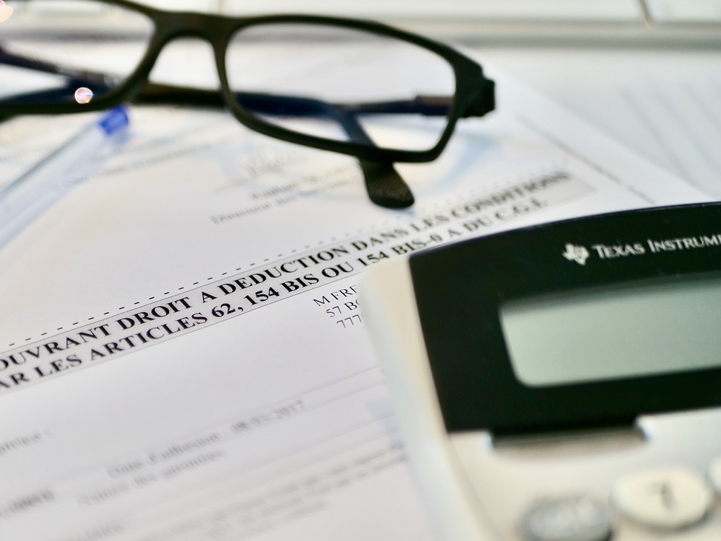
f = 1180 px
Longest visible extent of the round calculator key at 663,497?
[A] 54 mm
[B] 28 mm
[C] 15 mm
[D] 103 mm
[C]
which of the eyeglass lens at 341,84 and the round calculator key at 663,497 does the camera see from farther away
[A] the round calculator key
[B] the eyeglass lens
[B]
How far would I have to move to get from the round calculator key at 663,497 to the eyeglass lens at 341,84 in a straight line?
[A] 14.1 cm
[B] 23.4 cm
[A]
